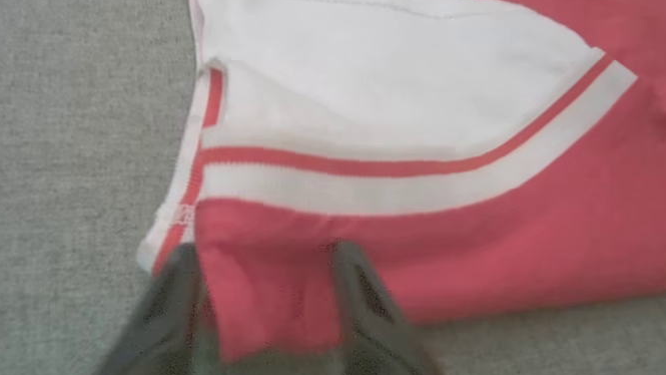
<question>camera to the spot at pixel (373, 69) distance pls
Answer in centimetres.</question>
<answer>17.5 cm.</answer>
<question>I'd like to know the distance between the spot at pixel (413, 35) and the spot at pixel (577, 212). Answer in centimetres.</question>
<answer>8.7 cm.</answer>
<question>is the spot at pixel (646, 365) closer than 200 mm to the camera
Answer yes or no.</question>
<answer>Yes.</answer>
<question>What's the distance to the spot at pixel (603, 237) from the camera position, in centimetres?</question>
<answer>15.1 cm.</answer>
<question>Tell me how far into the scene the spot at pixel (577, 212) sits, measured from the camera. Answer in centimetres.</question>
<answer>15.5 cm.</answer>
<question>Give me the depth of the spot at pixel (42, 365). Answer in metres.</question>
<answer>0.084 m.</answer>
